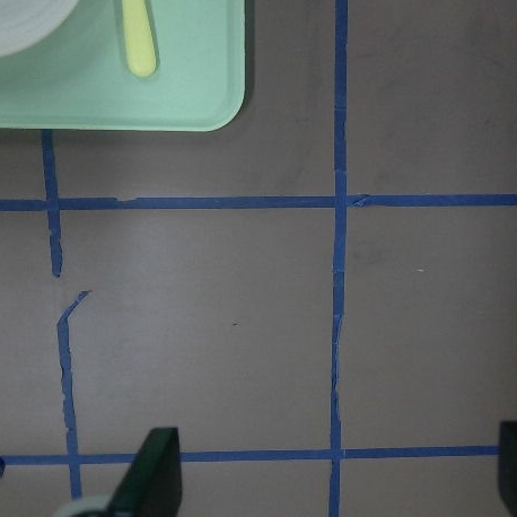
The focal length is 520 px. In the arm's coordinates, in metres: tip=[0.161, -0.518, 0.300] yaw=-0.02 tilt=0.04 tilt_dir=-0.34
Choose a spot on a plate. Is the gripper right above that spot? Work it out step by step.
Plate: pixel (2, 15)
Going straight down, the gripper lands at: (300, 274)
Gap right in the picture ≈ -0.226 m
Gap up in the picture ≈ 0.215 m
Picture right, in the arm's axes = (cos(yaw), sin(yaw)) = (cos(-0.02), sin(-0.02)) = (1.000, -0.020)
Picture up, in the arm's axes = (-sin(yaw), cos(yaw)) = (0.020, 1.000)
Move = gap right · picture right + gap up · picture up = -0.226 · (1.000, -0.020) + 0.215 · (0.020, 1.000) = (-0.222, 0.220) m
Goal = tip + move = (0.161, -0.518) + (-0.222, 0.220) = (-0.061, -0.298) m
Length of the move = √((-0.222)² + 0.220²) = 0.313 m
Lined up (within 0.02 m)? 0.313 ≥ 0.02, so no
